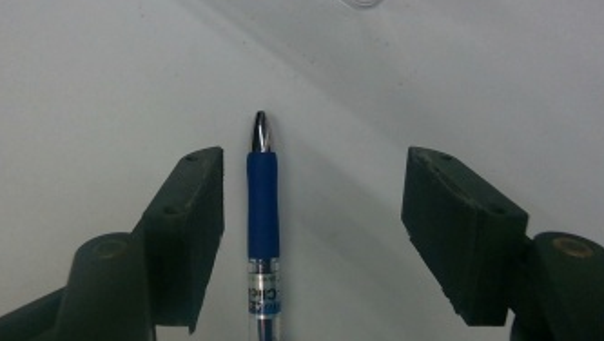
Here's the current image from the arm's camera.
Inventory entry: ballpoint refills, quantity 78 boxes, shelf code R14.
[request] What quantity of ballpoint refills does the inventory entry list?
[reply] The entry lists 78 boxes of ballpoint refills.
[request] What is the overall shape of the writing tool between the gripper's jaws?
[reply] It is long, thin and roughly cylindrical, with a tapered tip.
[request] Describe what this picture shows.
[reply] A pen with a blue grip lies on a plain white surface between the two dark jaws of an open gripper.
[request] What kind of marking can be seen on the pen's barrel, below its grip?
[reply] There is printed lettering on the barrel.
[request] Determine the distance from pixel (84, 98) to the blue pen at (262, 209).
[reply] 9 cm
